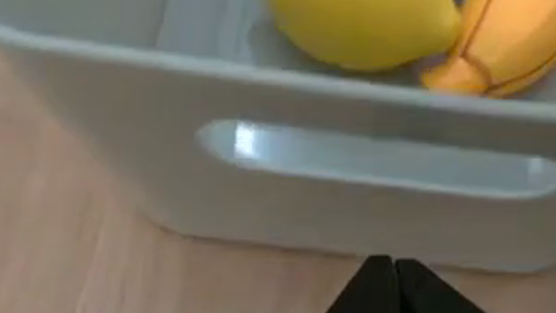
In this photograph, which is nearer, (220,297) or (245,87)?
(245,87)

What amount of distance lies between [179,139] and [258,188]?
2.2 cm

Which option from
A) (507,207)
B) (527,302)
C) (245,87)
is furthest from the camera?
(527,302)

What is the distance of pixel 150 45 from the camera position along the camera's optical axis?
17.4cm

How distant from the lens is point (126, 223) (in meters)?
0.152

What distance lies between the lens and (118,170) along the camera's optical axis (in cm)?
11.8

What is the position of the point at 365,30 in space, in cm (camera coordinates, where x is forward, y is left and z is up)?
(15.4, -2.3, 3.2)

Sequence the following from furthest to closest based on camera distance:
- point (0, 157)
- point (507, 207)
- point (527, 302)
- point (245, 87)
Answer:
point (0, 157) > point (527, 302) > point (507, 207) > point (245, 87)

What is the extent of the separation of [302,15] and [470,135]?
8.4 centimetres

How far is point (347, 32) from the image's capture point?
15.5 centimetres

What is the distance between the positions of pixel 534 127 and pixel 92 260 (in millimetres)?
109

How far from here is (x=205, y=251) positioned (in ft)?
0.486

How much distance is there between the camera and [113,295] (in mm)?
144

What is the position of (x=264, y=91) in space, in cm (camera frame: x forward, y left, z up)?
(8.0, 0.2, 0.9)

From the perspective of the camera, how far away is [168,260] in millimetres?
147

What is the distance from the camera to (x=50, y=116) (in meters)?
0.167

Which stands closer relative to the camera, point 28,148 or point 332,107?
point 332,107

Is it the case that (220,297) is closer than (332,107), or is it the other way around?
(332,107)

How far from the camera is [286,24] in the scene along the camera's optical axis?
0.165 meters

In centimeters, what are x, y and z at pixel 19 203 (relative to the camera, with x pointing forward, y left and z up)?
(15.5, 6.4, -1.2)

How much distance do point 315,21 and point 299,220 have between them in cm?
5.7

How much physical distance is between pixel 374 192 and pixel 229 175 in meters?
0.027
